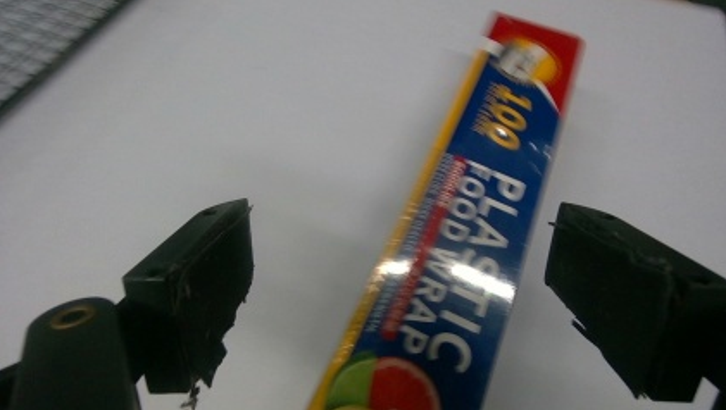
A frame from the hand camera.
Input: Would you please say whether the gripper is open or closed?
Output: It is open.
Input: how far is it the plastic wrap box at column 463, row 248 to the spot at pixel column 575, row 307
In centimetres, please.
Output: 7
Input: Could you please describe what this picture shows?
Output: A long blue, red and yellow box of plastic food wrap lies on a white surface between two black gripper fingers, with part of a grid-like object in the top left corner.
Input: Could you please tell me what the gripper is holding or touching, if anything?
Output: Nothing, as far as can be seen.
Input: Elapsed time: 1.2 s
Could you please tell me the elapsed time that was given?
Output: 1.2 s
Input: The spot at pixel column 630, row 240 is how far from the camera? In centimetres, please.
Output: 7
